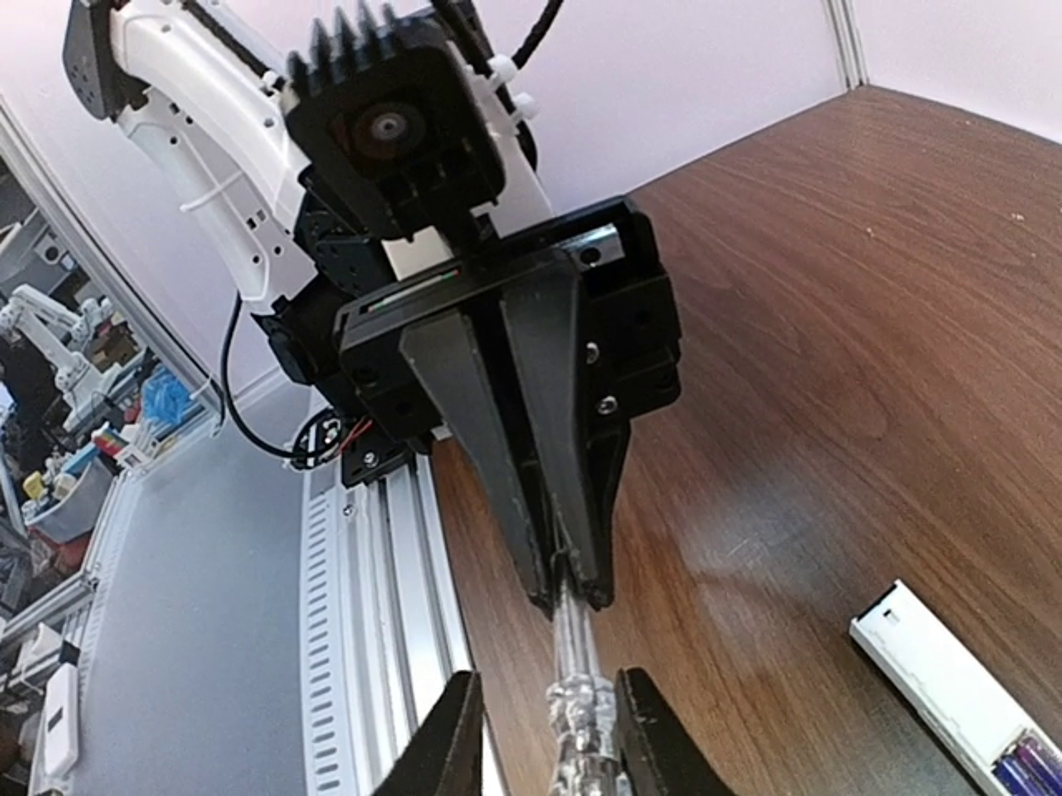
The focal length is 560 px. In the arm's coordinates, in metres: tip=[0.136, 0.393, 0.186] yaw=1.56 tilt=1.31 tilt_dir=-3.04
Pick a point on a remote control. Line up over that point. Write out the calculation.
Remote control: at (940, 687)
Going straight down, the gripper lands at: (548, 695)
Gap right in the picture ~ 0.104 m
Gap up in the picture ~ 0.015 m
Picture right, in the arm's axes = (cos(yaw), sin(yaw)) = (cos(1.56), sin(1.56)) = (0.011, 1.000)
Picture up, in the arm's axes = (-sin(yaw), cos(yaw)) = (-1.000, 0.011)
Move = gap right * picture right + gap up * picture up = 0.104 * (0.011, 1.000) + 0.015 * (-1.000, 0.011) = (-0.014, 0.104) m
Goal = tip + move = (0.136, 0.393) + (-0.014, 0.104) = (0.122, 0.497) m
Length of the move = sqrt((-0.014)**2 + 0.104**2) = 0.105 m
Lined up to begin with (within 0.02 m)? 0.105 >= 0.02, so no
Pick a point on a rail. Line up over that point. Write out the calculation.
Rail: at (357, 581)
Going straight down, the gripper lands at: (548, 695)
Gap right in the picture ~ -0.218 m
Gap up in the picture ~ 0.165 m
Picture right, in the arm's axes = (cos(yaw), sin(yaw)) = (cos(1.56), sin(1.56)) = (0.011, 1.000)
Picture up, in the arm's axes = (-sin(yaw), cos(yaw)) = (-1.000, 0.011)
Move = gap right * picture right + gap up * picture up = -0.218 * (0.011, 1.000) + 0.165 * (-1.000, 0.011) = (-0.167, -0.216) m
Goal = tip + move = (0.136, 0.393) + (-0.167, -0.216) = (-0.031, 0.177) m
Length of the move = sqrt((-0.167)**2 + (-0.216)**2) = 0.273 m
Lined up to begin with (within 0.02 m)? 0.273 >= 0.02, so no
